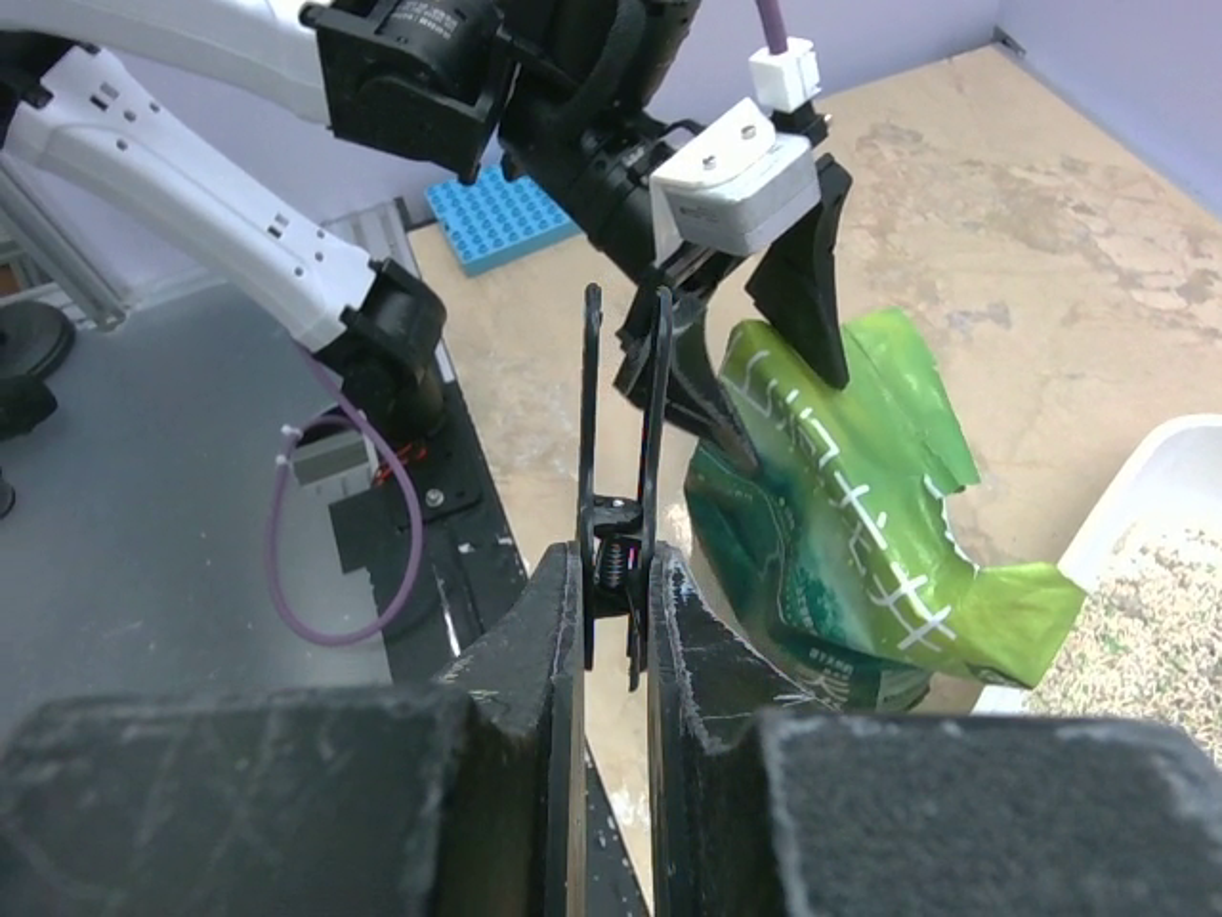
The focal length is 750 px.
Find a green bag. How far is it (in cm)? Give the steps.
Position in the image: (833, 553)
Edge pixels: (736, 330), (954, 675)
Apparent span = sqrt((954 - 736)^2 + (675 - 330)^2) = 408 px
Actual span: about 20.0 cm
Depth = focal length * actual span / apparent span = 750 * 20.0 / 408 = 36.8 cm
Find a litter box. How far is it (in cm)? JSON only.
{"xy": [1173, 472], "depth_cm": 50.9}
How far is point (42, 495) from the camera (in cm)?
62.2
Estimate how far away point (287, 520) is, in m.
0.590
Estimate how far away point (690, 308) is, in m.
0.311
